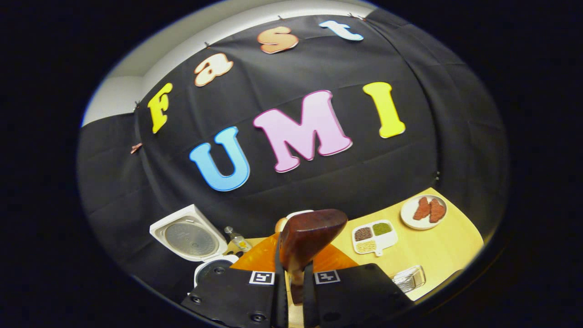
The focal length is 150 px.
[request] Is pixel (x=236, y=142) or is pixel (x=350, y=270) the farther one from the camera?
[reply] pixel (x=236, y=142)
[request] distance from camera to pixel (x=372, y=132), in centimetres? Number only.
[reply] 55.4
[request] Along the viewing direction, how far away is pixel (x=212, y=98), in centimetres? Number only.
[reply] 54.9
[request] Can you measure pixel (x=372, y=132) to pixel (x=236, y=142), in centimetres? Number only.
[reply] 61.1
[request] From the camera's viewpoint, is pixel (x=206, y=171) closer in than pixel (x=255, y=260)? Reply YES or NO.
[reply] NO.
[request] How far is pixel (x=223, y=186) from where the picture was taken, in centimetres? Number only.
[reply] 67.0
